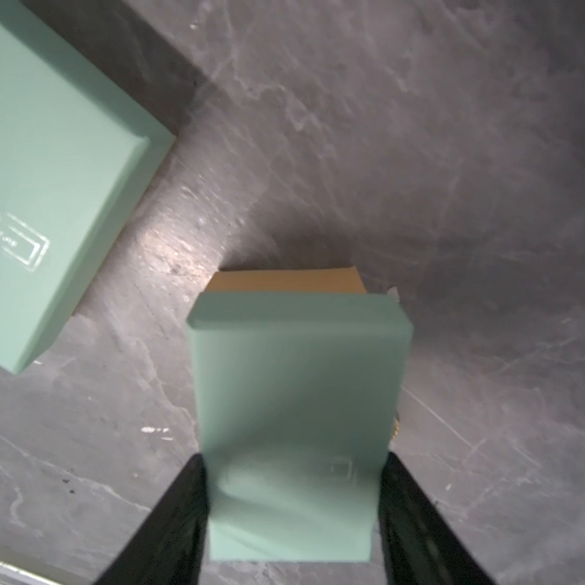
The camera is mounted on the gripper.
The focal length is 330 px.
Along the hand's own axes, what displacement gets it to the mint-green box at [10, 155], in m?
left 0.061 metres; up 0.079 metres; forward 0.014 metres

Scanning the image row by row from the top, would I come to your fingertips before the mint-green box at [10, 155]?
no

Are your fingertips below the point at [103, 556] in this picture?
no

